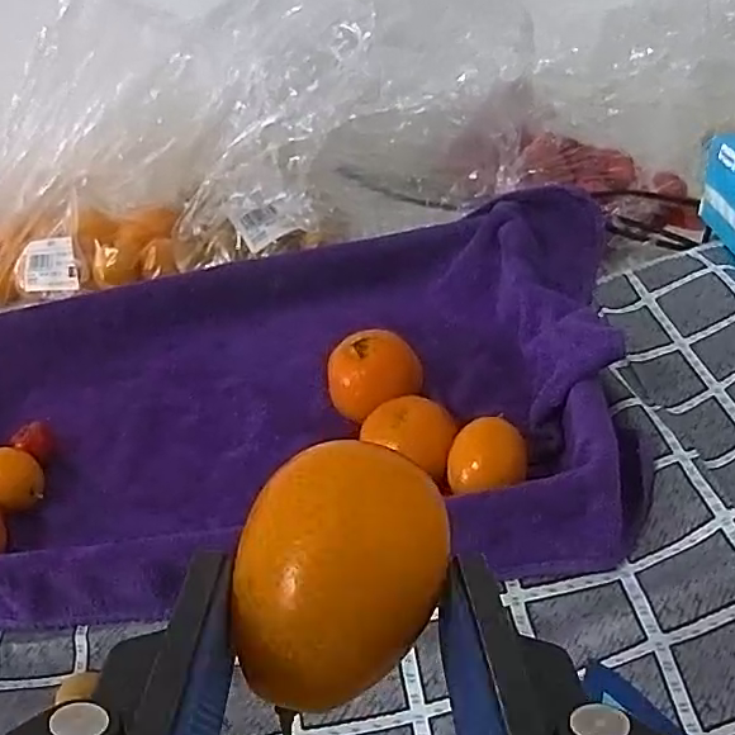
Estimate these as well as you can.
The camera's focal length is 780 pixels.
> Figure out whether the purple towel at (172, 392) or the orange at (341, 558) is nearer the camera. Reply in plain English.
Of the orange at (341, 558) and the purple towel at (172, 392), the lower depth value goes to the orange.
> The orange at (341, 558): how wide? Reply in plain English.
The estimated width of the orange at (341, 558) is 1.2 inches.
